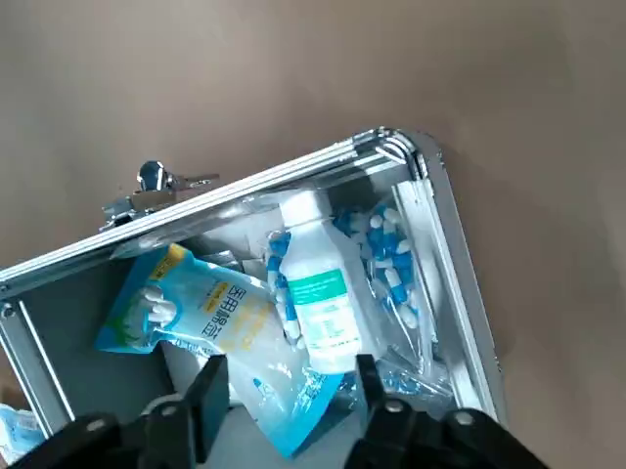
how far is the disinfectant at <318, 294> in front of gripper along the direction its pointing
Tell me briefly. 48 mm in the pointing direction.
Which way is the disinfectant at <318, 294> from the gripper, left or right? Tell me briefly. Easy: right.
